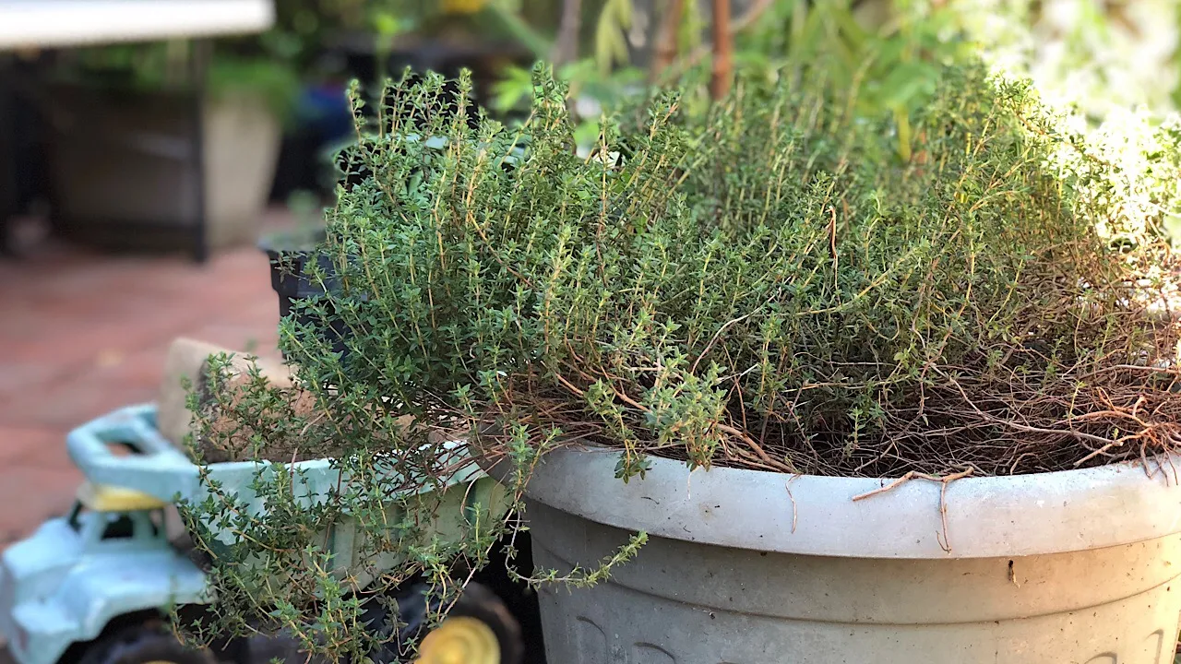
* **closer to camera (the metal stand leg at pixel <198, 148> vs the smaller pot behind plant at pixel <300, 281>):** the smaller pot behind plant
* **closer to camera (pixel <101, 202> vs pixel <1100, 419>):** pixel <1100, 419>
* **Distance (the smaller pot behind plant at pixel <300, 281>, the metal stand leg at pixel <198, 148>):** 210.0 centimeters
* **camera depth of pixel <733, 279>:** 114.2 centimeters
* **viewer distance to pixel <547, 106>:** 114.1 centimeters
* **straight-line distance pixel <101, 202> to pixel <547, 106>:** 240.3 centimeters
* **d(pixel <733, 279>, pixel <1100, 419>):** 23.6 centimeters
